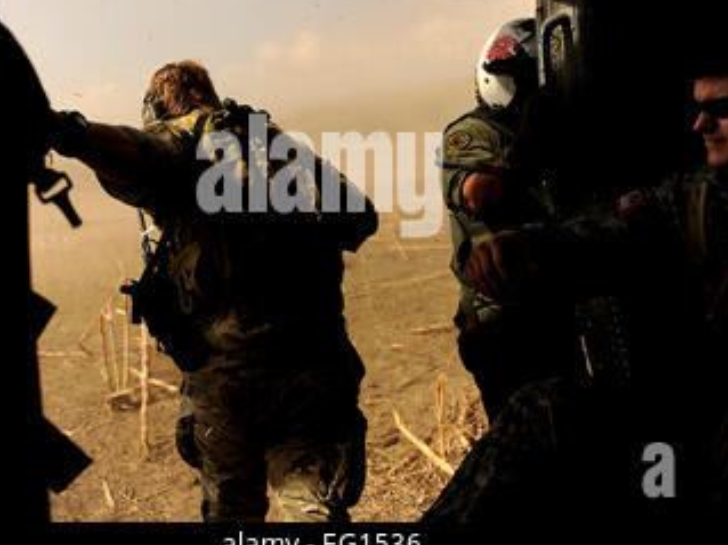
How much further from the camera does the combat helmet at pixel (507, 64) appear to be than pixel (12, 377)?

1.33 meters

At what distance from the camera does the soldier in camouflage uniform at pixel (240, 308) appear?

1.80 meters

Camera distance of pixel (286, 229)?

1.81 meters

